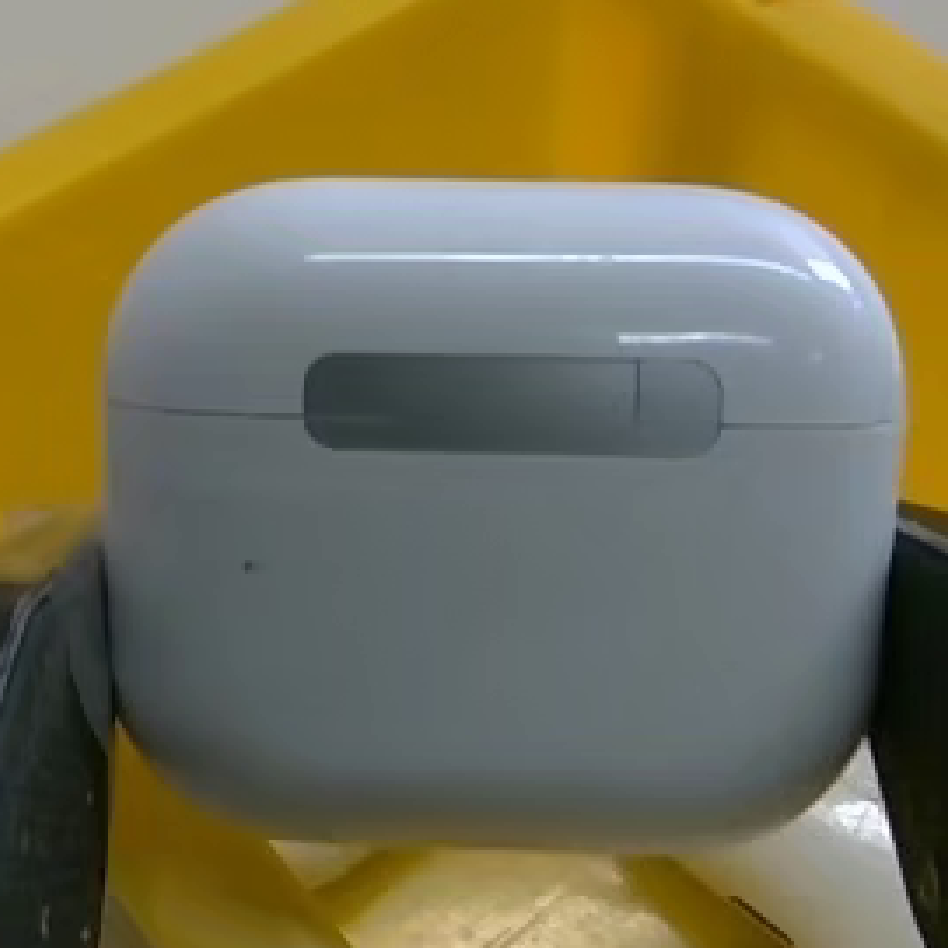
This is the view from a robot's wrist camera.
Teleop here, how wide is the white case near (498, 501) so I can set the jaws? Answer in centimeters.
Approx. 4.9 cm

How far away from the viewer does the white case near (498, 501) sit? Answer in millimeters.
Approx. 83 mm

